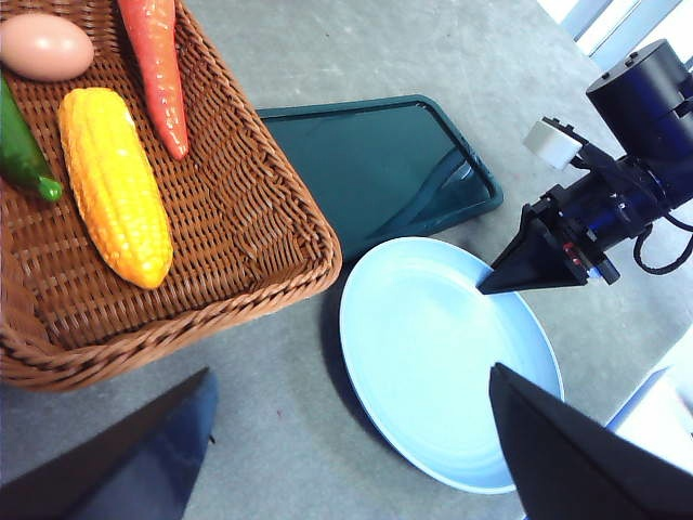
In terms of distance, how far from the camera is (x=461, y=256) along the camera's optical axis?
1.433ft

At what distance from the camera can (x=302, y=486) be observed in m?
0.296

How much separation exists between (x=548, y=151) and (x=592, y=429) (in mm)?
325

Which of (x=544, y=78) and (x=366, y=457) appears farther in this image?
(x=544, y=78)

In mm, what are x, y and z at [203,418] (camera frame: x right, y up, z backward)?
(-35, -36, -113)

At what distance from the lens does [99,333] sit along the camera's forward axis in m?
0.279

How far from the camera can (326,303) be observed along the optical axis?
374 mm

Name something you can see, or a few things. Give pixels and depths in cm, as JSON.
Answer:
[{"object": "flat dark tray", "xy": [379, 163], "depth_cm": 48.7}, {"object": "green vegetable", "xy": [23, 146], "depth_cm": 29.0}, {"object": "corn", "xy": [114, 184], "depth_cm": 28.1}, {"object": "peach egg", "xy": [42, 44], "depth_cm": 32.5}, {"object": "red-orange carrot", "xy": [158, 65], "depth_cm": 35.2}, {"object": "brown wicker basket", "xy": [249, 206], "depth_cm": 34.9}]

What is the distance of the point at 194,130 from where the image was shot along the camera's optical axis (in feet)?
1.223

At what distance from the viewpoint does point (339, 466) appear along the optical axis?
1.026ft

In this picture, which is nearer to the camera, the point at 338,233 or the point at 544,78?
the point at 338,233

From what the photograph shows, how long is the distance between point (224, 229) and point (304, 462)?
0.168m

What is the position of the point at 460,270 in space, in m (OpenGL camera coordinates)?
(0.095, -0.009, -0.440)

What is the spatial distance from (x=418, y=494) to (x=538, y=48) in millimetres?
786

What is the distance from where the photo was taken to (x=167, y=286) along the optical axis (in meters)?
0.313

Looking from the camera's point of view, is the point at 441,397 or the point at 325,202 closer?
the point at 441,397

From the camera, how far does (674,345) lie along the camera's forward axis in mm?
554

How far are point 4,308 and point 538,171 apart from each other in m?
0.576
